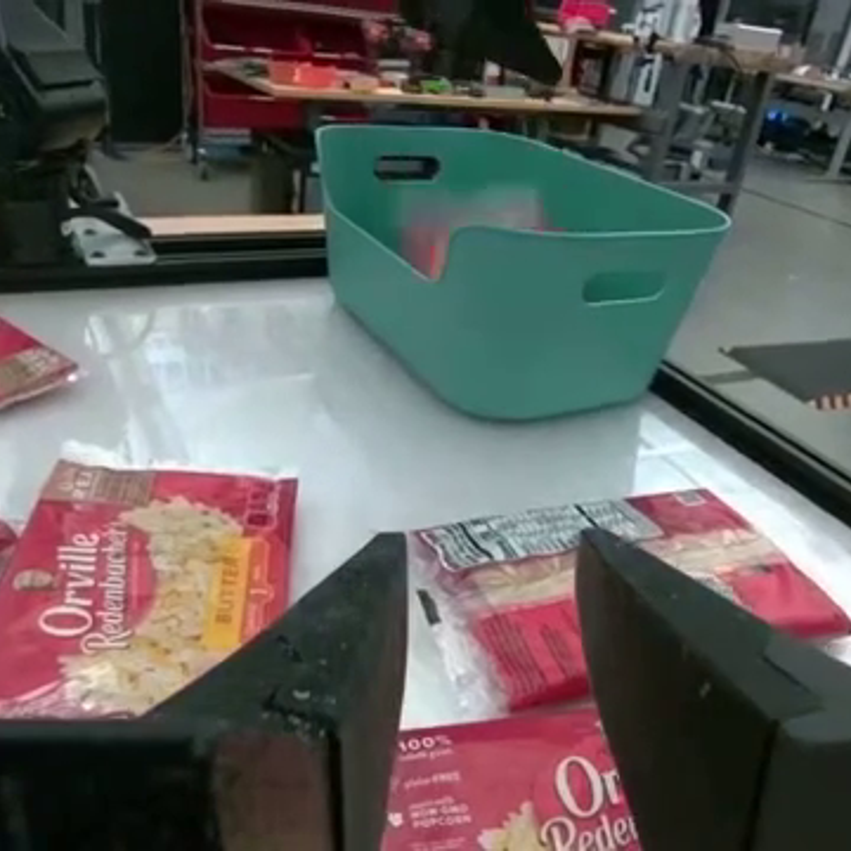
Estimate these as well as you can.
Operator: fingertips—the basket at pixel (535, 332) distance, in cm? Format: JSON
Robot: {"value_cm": 31.9}
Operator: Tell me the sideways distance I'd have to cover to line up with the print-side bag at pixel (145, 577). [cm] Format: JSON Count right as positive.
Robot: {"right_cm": -11.1}
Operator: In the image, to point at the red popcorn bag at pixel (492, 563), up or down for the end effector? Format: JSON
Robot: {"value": "down"}
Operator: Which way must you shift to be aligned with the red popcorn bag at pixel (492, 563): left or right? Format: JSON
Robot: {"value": "right"}
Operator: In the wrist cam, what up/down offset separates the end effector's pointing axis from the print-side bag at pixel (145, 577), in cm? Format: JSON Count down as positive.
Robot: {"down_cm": 9.6}
